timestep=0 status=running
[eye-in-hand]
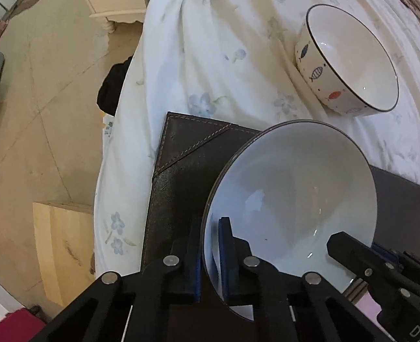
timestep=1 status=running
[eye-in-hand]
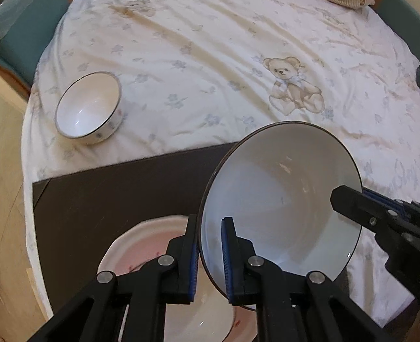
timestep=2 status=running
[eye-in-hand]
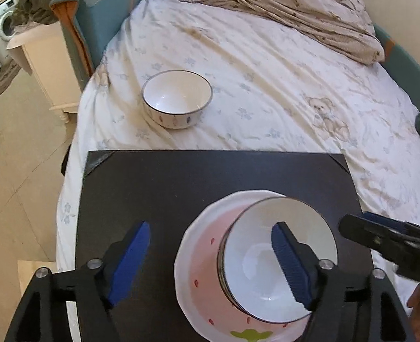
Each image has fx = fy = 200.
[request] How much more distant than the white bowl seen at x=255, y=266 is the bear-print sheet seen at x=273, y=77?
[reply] approximately 11.5 inches
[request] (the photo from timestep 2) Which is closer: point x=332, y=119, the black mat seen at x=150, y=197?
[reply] the black mat seen at x=150, y=197
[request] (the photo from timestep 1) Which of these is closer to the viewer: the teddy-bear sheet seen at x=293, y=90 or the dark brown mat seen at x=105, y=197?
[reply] the dark brown mat
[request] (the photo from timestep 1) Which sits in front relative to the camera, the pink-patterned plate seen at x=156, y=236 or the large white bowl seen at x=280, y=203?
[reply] the large white bowl
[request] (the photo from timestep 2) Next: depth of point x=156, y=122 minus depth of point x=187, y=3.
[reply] approximately -14.8 inches
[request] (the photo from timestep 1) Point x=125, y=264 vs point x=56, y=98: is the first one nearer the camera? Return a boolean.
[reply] true
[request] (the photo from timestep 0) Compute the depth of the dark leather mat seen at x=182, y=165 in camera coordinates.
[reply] approximately 5.6 inches
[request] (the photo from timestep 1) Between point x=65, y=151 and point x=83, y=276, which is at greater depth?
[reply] point x=65, y=151
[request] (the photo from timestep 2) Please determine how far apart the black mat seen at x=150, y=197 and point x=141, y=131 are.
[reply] approximately 4.5 inches
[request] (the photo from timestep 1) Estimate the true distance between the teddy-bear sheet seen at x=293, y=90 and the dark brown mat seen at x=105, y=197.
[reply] approximately 13.8 inches
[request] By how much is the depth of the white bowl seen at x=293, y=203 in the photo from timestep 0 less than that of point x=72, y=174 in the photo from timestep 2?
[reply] 5.1 inches
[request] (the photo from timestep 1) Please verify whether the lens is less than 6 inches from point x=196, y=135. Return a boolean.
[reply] false
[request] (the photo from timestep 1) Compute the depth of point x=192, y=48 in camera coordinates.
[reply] approximately 12.8 inches
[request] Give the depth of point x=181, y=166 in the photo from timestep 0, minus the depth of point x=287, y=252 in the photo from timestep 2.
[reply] 2.2 inches
